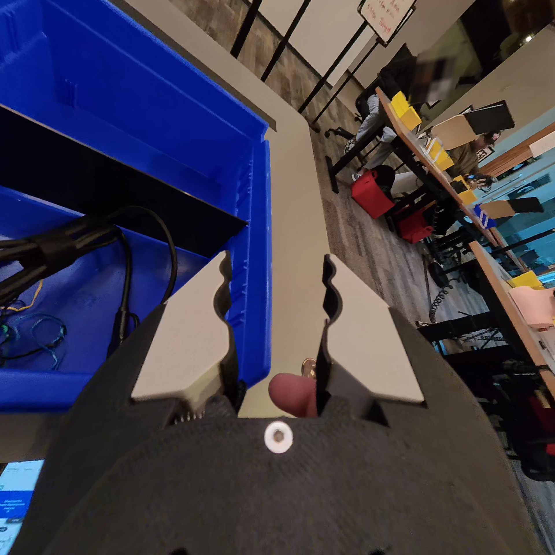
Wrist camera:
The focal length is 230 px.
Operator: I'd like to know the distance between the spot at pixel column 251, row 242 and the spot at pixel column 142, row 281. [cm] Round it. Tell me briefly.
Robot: approx 11 cm
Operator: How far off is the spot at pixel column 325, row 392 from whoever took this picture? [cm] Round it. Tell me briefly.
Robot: Depth: 9 cm.
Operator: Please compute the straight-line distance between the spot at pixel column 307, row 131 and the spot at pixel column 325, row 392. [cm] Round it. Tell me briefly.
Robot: Roughly 71 cm in a straight line.
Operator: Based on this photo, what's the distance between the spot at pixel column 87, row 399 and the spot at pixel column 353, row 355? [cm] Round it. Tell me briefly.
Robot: Estimated: 7 cm.
